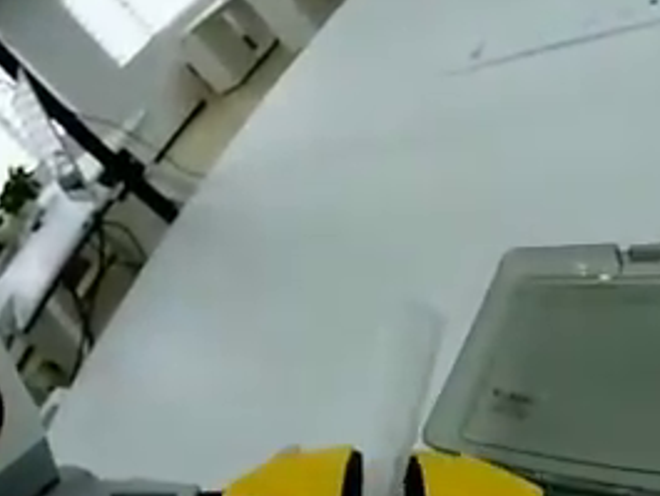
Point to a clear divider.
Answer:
(389,367)

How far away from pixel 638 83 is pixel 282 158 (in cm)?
44.2

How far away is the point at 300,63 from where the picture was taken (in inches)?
36.06

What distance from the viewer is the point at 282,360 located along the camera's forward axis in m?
0.398

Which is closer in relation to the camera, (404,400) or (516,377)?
(516,377)

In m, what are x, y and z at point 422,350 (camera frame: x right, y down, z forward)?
(0.055, 0.062, 0.311)

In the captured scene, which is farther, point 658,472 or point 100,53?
point 100,53

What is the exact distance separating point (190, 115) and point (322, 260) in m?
4.762

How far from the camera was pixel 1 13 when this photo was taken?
12.494 feet

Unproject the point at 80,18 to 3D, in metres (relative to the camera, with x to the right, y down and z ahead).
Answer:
(-2.374, -2.071, 4.197)

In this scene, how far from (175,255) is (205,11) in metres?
4.303

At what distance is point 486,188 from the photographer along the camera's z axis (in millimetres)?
364

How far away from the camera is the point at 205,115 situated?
470.2 cm

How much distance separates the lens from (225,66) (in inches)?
177.02

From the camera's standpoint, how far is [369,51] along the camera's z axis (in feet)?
2.350

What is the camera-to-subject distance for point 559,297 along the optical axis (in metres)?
0.237

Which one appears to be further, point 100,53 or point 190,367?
point 100,53

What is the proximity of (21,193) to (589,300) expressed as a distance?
3360 mm
